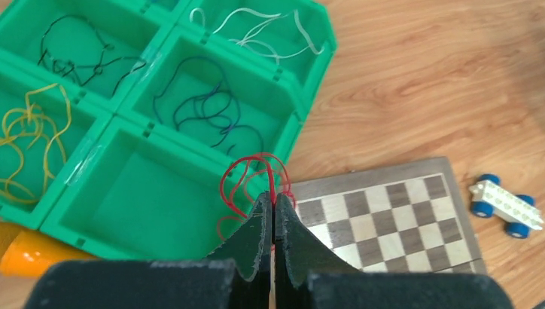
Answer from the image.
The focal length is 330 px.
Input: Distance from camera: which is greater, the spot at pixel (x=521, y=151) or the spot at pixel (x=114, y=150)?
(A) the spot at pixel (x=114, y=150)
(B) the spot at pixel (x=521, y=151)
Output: (B) the spot at pixel (x=521, y=151)
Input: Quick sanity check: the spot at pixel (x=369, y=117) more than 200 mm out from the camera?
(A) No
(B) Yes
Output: (B) Yes
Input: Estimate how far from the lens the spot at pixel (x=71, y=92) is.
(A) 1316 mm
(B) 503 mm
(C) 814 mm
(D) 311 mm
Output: (D) 311 mm
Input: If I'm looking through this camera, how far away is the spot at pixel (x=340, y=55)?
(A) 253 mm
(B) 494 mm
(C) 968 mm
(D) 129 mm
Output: (B) 494 mm
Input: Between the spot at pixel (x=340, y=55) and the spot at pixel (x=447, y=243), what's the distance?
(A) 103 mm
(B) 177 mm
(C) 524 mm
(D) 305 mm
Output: (D) 305 mm
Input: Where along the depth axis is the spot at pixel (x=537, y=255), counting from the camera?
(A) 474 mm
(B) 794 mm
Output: (A) 474 mm
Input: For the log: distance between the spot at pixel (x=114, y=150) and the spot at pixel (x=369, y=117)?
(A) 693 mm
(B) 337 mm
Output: (B) 337 mm
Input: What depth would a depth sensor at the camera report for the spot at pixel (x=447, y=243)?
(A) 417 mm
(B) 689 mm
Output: (A) 417 mm
